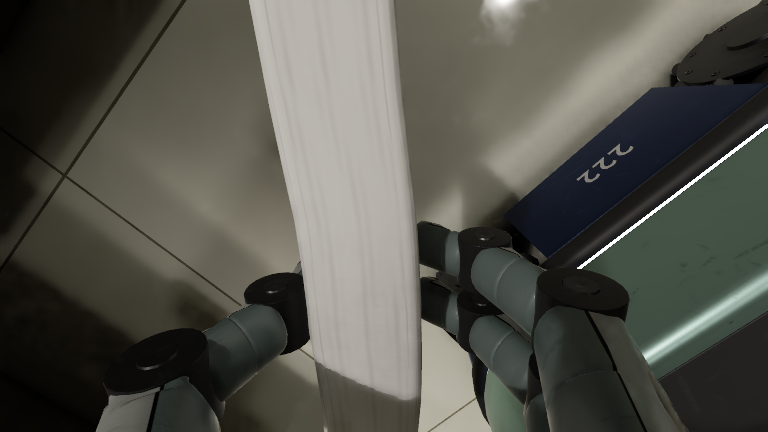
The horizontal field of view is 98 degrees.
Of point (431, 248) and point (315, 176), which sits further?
point (431, 248)

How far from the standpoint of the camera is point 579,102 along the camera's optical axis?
1.191ft

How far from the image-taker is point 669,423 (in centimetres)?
4.5

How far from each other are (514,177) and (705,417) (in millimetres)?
261

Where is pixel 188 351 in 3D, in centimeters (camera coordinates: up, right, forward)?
(-3.1, -4.5, 7.6)

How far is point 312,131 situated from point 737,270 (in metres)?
0.214

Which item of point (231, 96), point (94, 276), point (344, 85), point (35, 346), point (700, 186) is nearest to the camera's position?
point (344, 85)

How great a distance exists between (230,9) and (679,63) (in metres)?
0.453

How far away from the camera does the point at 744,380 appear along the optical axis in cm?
17.1

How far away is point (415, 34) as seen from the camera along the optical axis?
1.119 feet

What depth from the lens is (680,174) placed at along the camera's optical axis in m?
0.226

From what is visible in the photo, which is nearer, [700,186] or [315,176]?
[315,176]

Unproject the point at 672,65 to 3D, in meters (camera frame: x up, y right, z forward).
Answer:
(0.158, 0.302, 0.351)

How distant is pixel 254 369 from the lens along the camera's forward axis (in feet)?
0.287

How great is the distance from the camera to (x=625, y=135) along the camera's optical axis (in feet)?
0.995

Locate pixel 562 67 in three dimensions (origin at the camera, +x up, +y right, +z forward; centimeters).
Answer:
(15.6, 18.7, 35.1)

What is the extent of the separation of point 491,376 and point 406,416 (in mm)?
184

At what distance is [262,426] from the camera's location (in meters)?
0.520

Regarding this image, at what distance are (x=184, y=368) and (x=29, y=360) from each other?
2.096ft

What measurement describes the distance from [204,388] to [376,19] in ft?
0.293

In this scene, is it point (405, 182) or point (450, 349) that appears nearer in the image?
point (405, 182)

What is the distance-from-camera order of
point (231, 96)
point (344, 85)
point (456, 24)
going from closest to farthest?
point (344, 85) < point (456, 24) < point (231, 96)

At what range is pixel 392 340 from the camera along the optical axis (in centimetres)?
9.3
